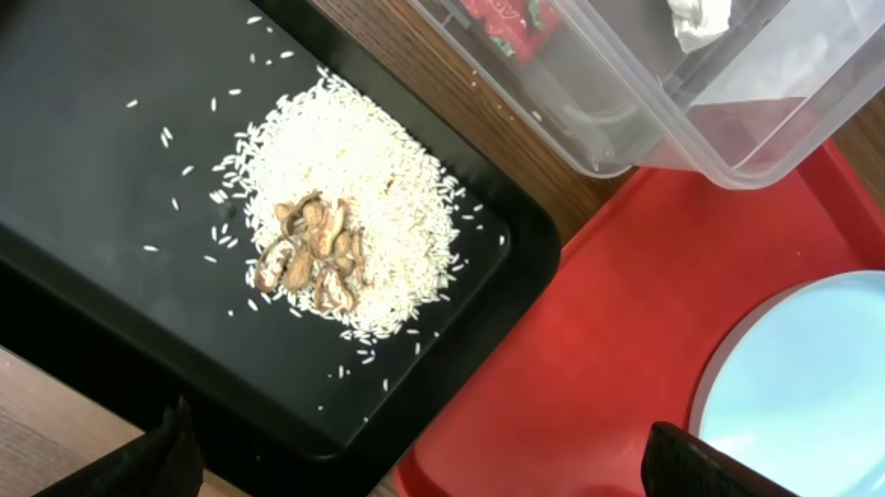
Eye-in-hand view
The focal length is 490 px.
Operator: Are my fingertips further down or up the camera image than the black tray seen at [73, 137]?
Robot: The fingertips are further down in the camera image.
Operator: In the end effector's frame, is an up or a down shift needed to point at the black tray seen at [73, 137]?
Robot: Move up.
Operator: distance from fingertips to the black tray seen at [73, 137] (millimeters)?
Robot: About 222 millimeters from the black tray.
